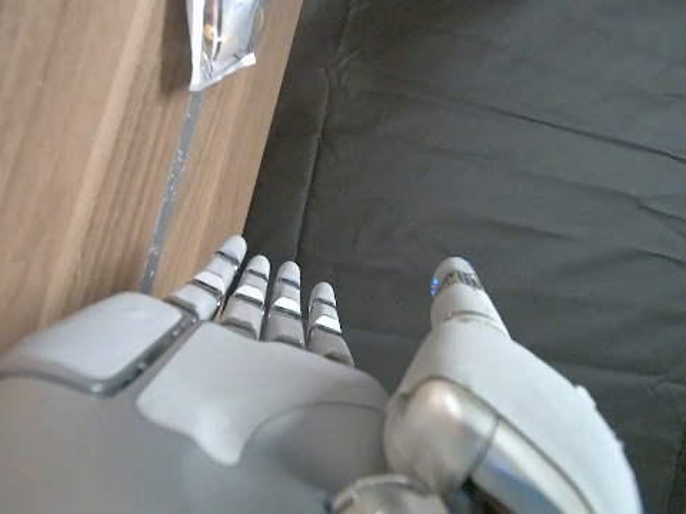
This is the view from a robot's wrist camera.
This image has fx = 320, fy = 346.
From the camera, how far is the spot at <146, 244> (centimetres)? I'd say 21.0 centimetres.
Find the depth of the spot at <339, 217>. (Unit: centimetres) It's 52.4 centimetres away.
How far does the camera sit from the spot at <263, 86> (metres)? That's 0.414 metres.
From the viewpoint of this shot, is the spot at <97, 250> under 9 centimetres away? No.
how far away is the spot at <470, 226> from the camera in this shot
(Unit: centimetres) The depth is 55.5 centimetres.
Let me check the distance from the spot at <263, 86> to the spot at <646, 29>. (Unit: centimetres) Approximately 68.9 centimetres.
